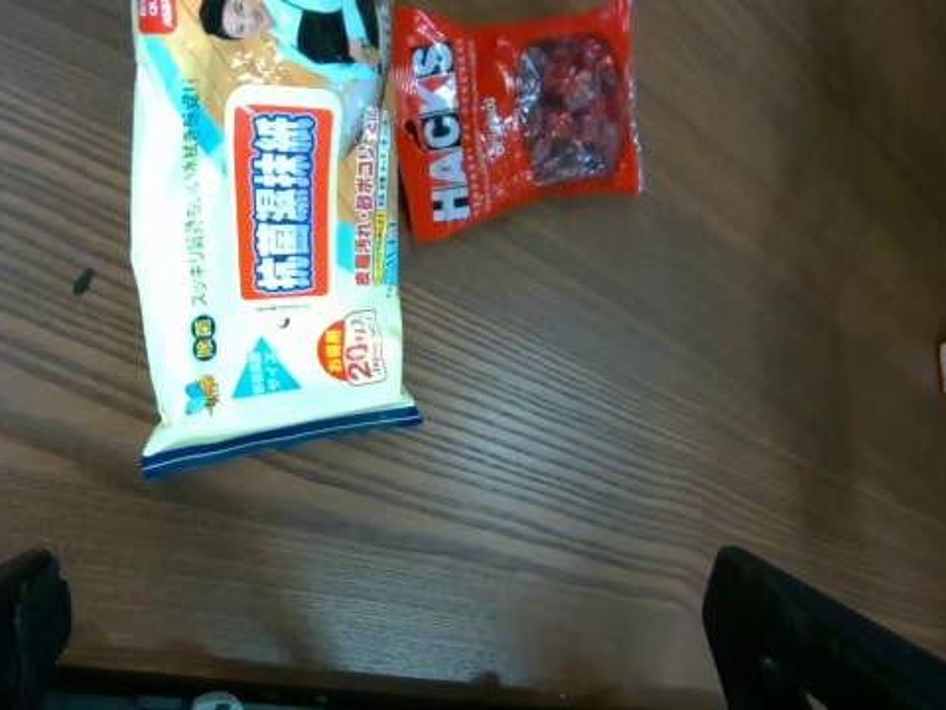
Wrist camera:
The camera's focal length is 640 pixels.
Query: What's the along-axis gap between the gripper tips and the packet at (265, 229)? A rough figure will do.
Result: Approximately 21 centimeters.
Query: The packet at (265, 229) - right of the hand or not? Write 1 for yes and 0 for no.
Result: 0
